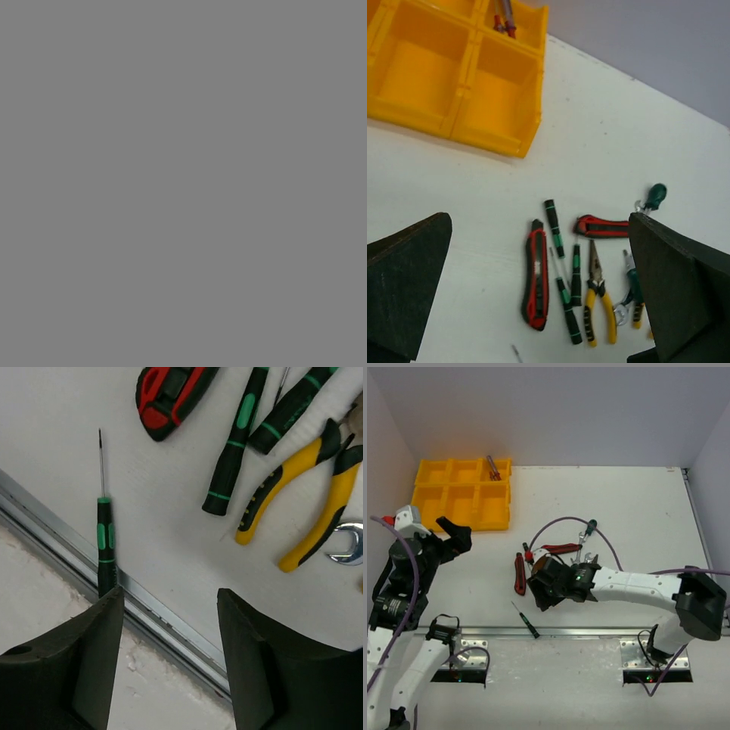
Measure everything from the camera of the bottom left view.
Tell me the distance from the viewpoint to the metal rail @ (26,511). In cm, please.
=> 24.7 cm
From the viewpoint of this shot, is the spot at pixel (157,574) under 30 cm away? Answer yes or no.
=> yes
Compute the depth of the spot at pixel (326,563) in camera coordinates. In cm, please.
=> 21.6 cm
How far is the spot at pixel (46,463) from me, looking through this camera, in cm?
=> 23.1 cm
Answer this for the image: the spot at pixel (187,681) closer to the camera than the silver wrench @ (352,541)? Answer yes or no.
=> no
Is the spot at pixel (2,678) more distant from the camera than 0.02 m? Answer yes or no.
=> yes
